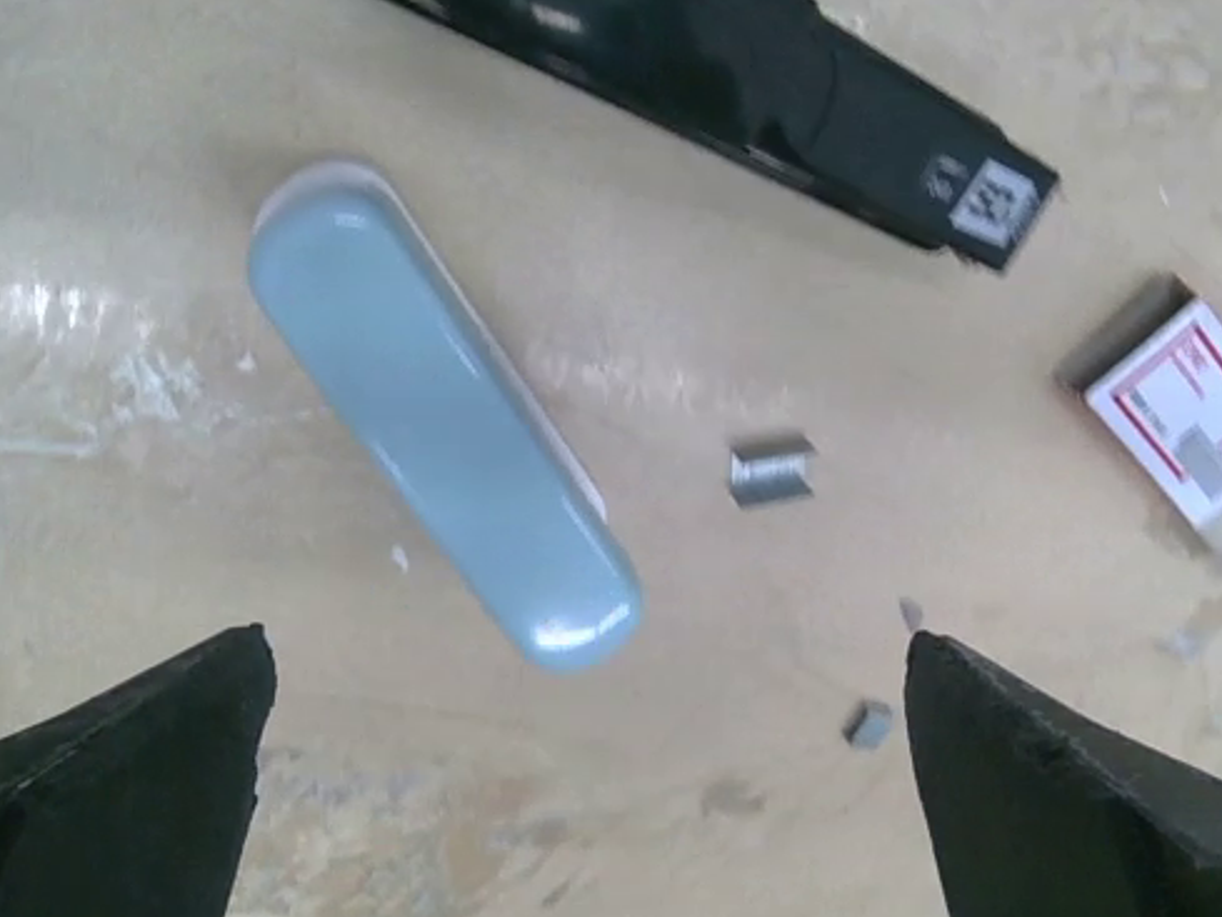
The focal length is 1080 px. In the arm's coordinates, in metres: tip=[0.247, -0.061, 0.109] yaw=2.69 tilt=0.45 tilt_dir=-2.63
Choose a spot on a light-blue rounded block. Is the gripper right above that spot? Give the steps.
Light-blue rounded block: at (431, 441)
Spot straight below the gripper: (514, 464)
Error right in the image ≈ -0.015 m
Error up in the image ≈ 0.006 m
Image right, in the arm's axes = (cos(yaw), sin(yaw)) = (cos(2.69), sin(2.69)) = (-0.900, 0.436)
Image up, in the arm's axes = (-sin(yaw), cos(yaw)) = (-0.436, -0.900)
Move = error right · image right + error up · image up = -0.015 · (-0.900, 0.436) + 0.006 · (-0.436, -0.900) = (0.011, -0.012) m
New position = tip + move = (0.247, -0.061) + (0.011, -0.012) = (0.258, -0.073) m
Distance to move = √(0.011² + (-0.012)²) = 0.016 m
Lined up (within 0.02 m)? 0.016 < 0.02, so yes
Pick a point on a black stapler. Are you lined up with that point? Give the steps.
Black stapler: at (693, 41)
Spot straight below the gripper: (514, 464)
Error right in the image ≈ 0.025 m
Error up in the image ≈ 0.074 m
Image right, in the arm's axes = (cos(yaw), sin(yaw)) = (cos(2.69), sin(2.69)) = (-0.900, 0.436)
Image up, in the arm's axes = (-sin(yaw), cos(yaw)) = (-0.436, -0.900)
Move = error right · image right + error up · image up = 0.025 · (-0.900, 0.436) + 0.074 · (-0.436, -0.900) = (-0.055, -0.056) m
New position = tip + move = (0.247, -0.061) + (-0.055, -0.056) = (0.192, -0.117) m
Distance to move = √((-0.055)² + (-0.056)²) = 0.078 m
Lined up (within 0.02 m)? 0.078 ≥ 0.02, so no
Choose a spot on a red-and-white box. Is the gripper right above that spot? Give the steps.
Red-and-white box: at (1193, 401)
Spot straight below the gripper: (514, 464)
Error right in the image ≈ 0.183 m
Error up in the image ≈ -0.019 m, ignoring height (the point only appears above the landing spot because of the viewpoint)
Image right, in the arm's axes = (cos(yaw), sin(yaw)) = (cos(2.69), sin(2.69)) = (-0.900, 0.436)
Image up, in the arm's axes = (-sin(yaw), cos(yaw)) = (-0.436, -0.900)
Move = error right · image right + error up · image up = 0.183 · (-0.900, 0.436) + (-0.019) · (-0.436, -0.900) = (-0.156, 0.097) m
New position = tip + move = (0.247, -0.061) + (-0.156, 0.097) = (0.091, 0.036) m
Distance to move = √((-0.156)² + 0.097²) = 0.184 m
Lined up (within 0.02 m)? 0.184 ≥ 0.02, so no
